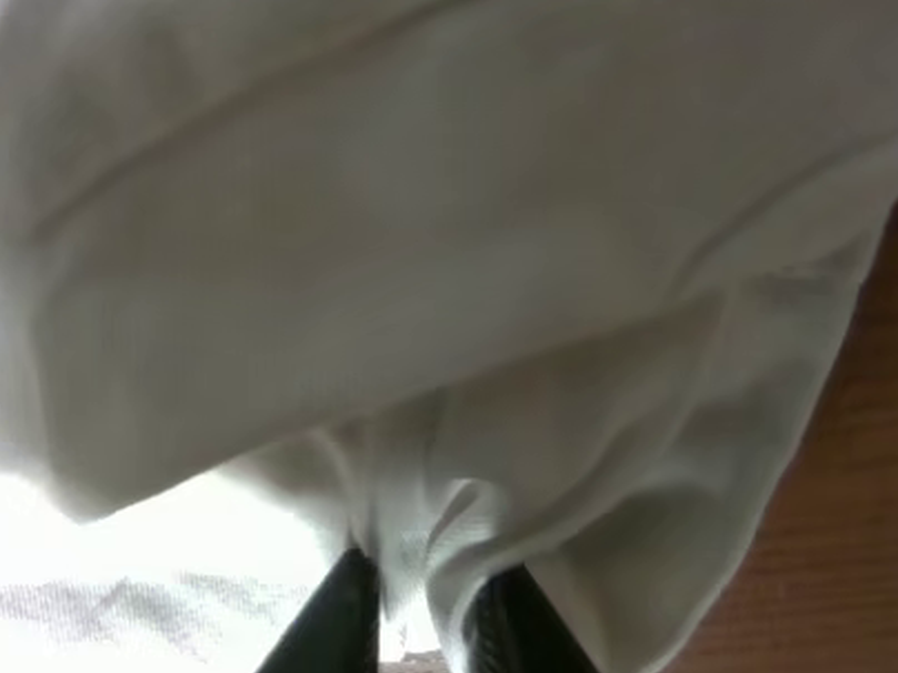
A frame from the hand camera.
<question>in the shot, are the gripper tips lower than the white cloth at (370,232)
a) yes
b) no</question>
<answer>a) yes</answer>
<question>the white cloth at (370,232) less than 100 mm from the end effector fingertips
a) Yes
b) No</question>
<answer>a) Yes</answer>
